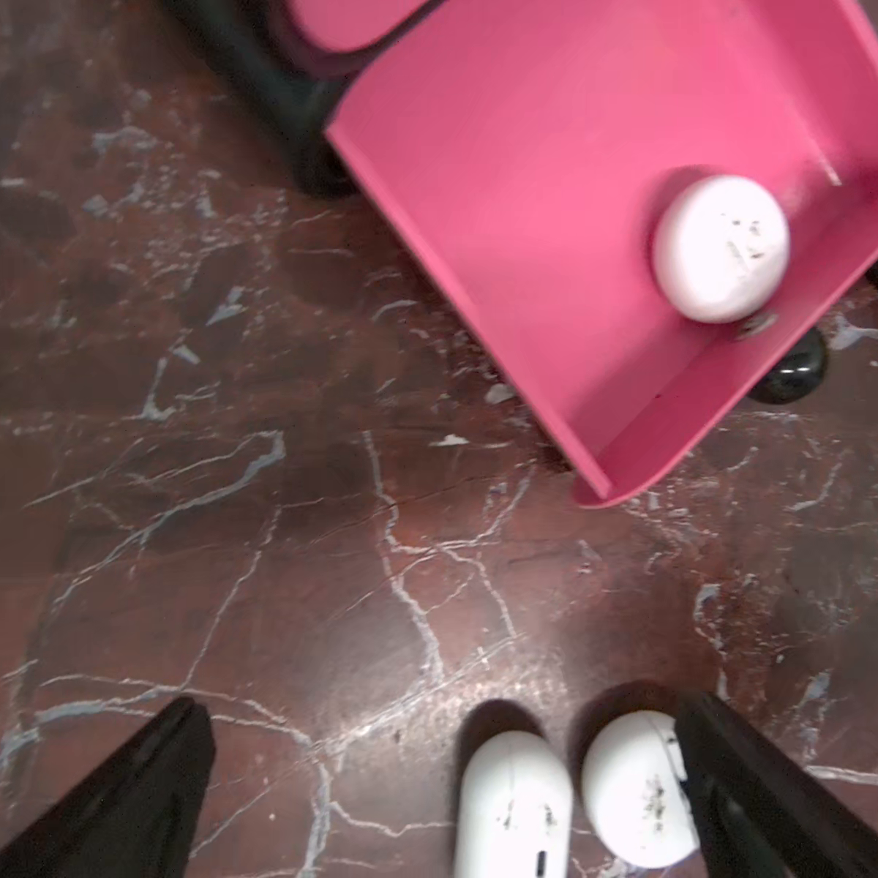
The in-plane displacement between the gripper axis and the bottom tray seen at (541, 189) amounts to 37 millimetres right and 82 millimetres up.
Measured along the approach axis, the fingertips are short of the bottom tray seen at (541, 189) by 140 millimetres.
